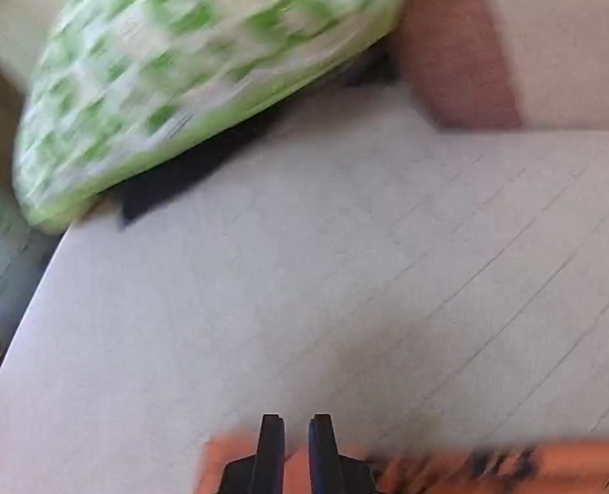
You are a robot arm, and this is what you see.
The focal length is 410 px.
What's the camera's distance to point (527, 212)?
Approx. 8.7 in
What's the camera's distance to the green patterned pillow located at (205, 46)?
Approx. 9.3 in
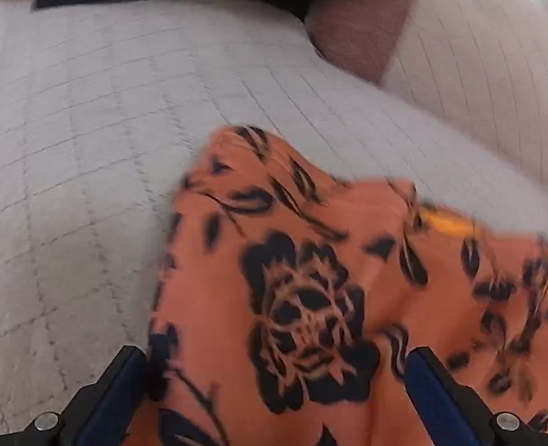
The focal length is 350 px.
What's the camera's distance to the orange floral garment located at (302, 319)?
Approx. 5.4 in
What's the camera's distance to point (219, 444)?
Approx. 3.9 in
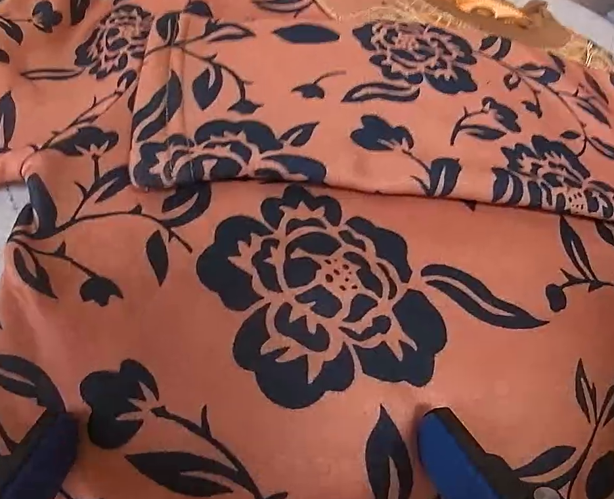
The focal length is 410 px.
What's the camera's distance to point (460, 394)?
Approx. 4.9 in
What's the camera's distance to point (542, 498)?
Approx. 2.6 in
